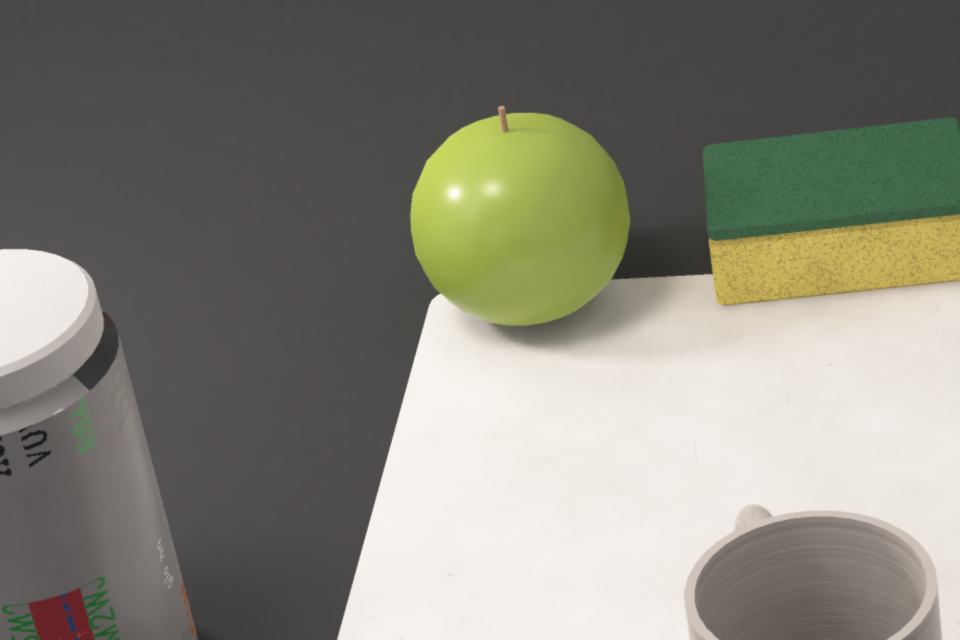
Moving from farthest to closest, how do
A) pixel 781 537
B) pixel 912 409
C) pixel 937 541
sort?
pixel 912 409 → pixel 937 541 → pixel 781 537

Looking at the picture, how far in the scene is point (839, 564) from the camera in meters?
0.865

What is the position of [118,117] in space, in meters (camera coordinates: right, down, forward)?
(-0.165, -0.093, 1.319)

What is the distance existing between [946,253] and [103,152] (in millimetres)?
404

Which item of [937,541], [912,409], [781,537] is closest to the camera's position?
[781,537]

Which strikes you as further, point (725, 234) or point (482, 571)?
point (725, 234)

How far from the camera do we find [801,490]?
100.2 centimetres

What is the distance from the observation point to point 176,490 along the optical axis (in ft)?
3.483

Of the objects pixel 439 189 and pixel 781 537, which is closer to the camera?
pixel 781 537

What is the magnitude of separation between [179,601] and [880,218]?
310 mm

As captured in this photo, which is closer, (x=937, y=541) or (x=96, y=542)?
(x=96, y=542)

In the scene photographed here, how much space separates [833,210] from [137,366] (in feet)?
0.918

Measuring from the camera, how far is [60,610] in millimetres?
910

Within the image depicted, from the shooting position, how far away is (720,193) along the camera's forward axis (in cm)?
110.8

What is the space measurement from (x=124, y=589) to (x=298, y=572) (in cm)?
10.1

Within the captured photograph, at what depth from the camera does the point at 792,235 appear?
3.569ft

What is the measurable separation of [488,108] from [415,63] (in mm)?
62

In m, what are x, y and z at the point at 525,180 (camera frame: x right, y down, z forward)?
(0.017, -0.052, 1.070)

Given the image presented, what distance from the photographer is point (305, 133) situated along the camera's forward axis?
1.279 metres

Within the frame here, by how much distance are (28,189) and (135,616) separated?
38.9cm

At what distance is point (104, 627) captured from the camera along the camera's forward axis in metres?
0.920

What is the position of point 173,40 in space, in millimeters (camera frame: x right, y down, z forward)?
(-146, -134, 1378)

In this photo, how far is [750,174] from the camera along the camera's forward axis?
1.116 meters
